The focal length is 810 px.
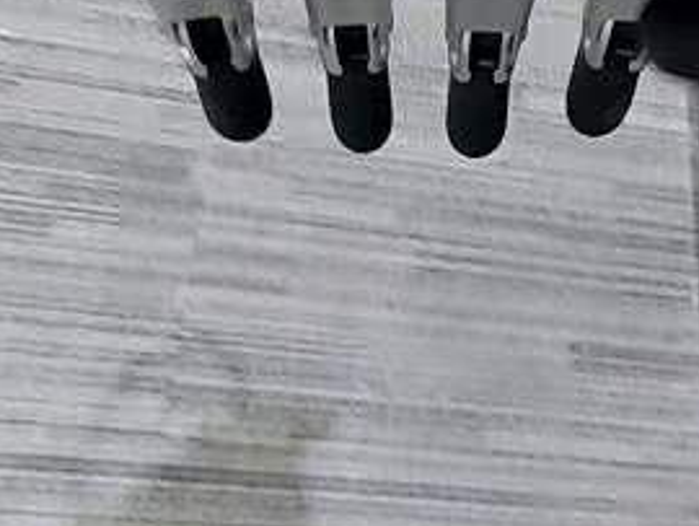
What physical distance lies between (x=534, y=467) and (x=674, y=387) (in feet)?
0.468

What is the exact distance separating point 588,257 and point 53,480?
44.9 cm

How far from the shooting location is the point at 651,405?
635 mm

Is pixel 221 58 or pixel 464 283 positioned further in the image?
pixel 464 283

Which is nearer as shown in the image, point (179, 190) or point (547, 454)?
point (547, 454)

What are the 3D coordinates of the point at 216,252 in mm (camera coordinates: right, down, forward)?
(-102, -7, 662)

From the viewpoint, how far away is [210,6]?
149 millimetres

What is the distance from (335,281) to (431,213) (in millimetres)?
102

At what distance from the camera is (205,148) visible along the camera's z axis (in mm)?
695

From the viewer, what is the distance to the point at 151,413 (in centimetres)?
61.2

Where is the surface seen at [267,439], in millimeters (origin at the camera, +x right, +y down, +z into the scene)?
(-59, 131, 609)

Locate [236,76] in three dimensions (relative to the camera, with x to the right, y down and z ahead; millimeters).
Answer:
(-22, -38, 173)

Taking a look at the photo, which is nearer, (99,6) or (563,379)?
(563,379)

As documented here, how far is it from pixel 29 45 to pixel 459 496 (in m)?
0.502

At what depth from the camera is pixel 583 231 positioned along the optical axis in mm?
692

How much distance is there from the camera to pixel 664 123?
74.1 cm

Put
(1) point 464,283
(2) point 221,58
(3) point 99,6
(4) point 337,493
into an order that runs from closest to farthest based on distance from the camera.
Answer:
1. (2) point 221,58
2. (4) point 337,493
3. (1) point 464,283
4. (3) point 99,6

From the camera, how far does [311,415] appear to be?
0.617m

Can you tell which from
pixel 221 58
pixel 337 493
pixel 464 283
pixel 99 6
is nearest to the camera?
pixel 221 58

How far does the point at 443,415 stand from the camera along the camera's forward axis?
24.51 inches

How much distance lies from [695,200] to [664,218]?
39mm

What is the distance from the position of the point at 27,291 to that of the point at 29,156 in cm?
11.2

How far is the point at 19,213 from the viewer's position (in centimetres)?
66.4
